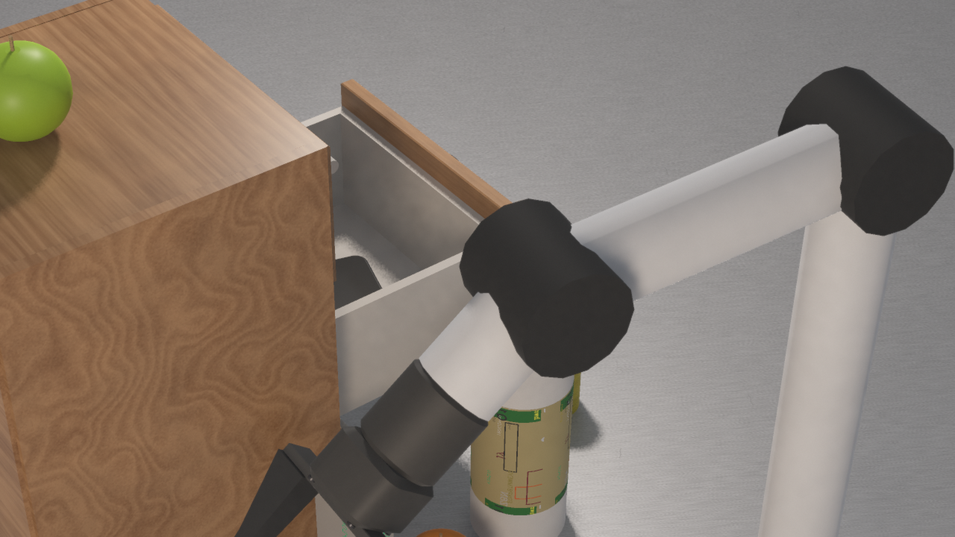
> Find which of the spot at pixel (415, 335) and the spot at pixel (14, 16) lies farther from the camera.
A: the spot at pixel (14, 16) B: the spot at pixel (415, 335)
A
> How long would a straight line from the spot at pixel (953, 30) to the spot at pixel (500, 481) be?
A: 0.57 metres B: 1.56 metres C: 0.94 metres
C
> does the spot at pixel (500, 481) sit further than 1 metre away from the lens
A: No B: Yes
B
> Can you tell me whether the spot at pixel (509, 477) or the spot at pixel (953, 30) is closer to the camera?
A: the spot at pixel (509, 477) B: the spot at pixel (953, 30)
A
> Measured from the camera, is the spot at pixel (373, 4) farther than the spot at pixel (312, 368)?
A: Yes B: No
A
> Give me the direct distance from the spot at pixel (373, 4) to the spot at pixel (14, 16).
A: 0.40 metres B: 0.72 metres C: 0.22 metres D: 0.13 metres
A
